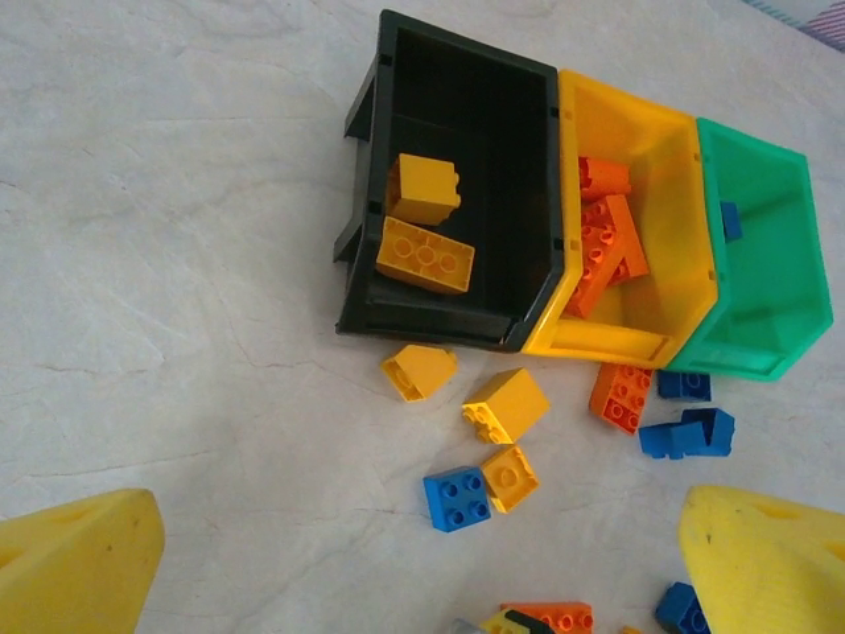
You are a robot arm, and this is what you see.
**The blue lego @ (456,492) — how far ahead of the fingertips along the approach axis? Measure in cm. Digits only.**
16.3

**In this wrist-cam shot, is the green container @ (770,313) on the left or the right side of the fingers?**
right

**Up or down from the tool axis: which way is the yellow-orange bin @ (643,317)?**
down

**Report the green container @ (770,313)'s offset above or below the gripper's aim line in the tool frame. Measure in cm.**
down by 10.7

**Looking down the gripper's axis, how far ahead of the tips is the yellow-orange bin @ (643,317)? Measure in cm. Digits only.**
27.8

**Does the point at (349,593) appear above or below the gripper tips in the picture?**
below

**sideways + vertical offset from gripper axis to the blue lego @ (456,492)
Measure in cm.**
right by 2.4 / down by 15.5

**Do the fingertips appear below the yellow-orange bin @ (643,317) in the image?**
yes

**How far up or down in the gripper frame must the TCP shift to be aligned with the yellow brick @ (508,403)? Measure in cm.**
down by 11.6

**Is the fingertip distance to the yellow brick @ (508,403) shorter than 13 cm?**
no

